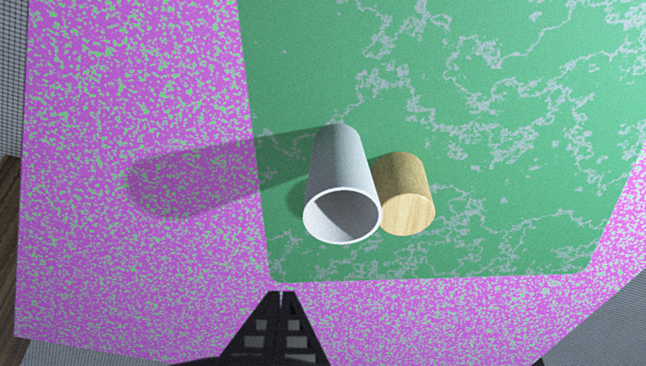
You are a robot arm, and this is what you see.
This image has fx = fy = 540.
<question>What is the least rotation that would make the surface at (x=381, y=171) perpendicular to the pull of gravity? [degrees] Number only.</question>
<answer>90</answer>
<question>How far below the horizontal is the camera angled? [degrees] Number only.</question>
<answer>49</answer>
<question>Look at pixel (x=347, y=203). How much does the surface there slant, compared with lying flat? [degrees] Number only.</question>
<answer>84</answer>
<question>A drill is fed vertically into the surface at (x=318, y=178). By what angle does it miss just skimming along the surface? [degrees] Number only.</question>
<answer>6</answer>
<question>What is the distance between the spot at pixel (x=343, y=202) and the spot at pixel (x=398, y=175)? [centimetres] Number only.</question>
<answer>6.3</answer>
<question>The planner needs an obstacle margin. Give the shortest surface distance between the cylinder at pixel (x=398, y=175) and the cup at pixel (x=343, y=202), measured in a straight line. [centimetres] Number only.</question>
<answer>1.8</answer>
